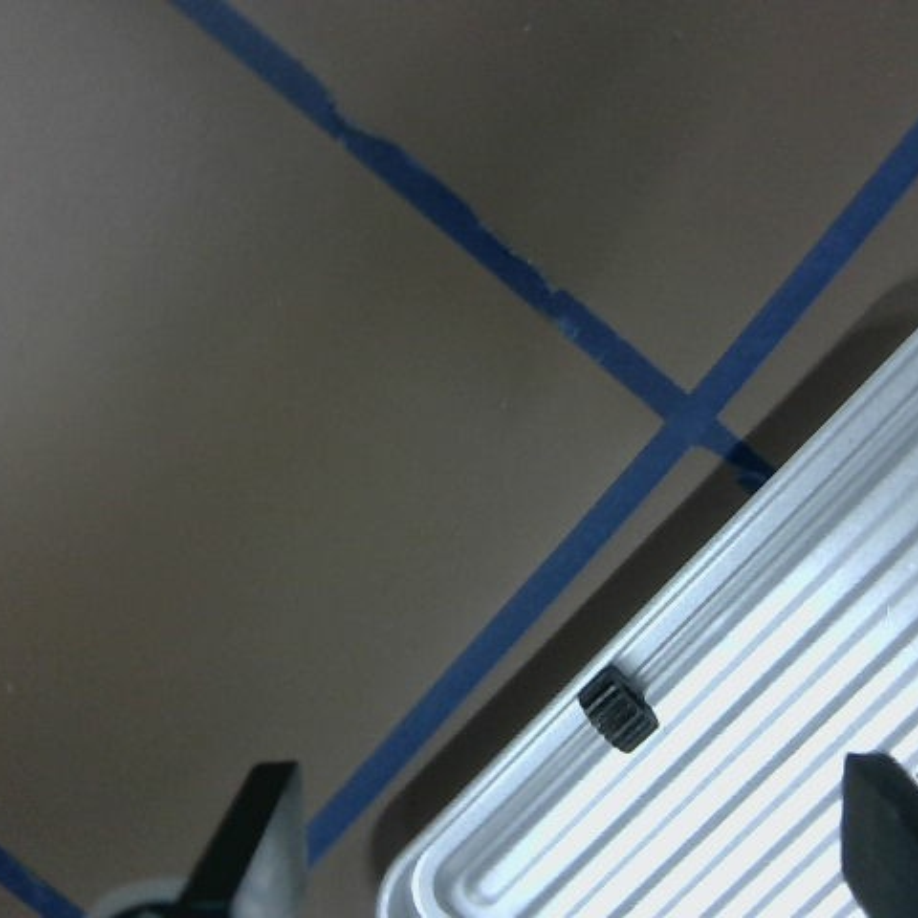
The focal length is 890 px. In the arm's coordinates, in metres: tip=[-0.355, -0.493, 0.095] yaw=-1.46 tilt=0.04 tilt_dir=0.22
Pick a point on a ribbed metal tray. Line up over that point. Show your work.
Ribbed metal tray: pixel (903, 597)
Where the gripper would land: (544, 633)
Error right in the image ≈ 0.104 m
Error up in the image ≈ 0.010 m
Image right, in the arm's axes = (cos(yaw), sin(yaw)) = (cos(-1.46), sin(-1.46)) = (0.111, -0.994)
Image up, in the arm's axes = (-sin(yaw), cos(yaw)) = (0.994, 0.111)
Move = error right · image right + error up · image up = 0.104 · (0.111, -0.994) + 0.010 · (0.994, 0.111) = (0.021, -0.102) m
Goal = tip + move = (-0.355, -0.493) + (0.021, -0.102) = (-0.334, -0.595) m
Length of the move = √(0.021² + (-0.102)²) = 0.104 m
Lined up before moving (within 0.02 m)? 0.104 ≥ 0.02, so no
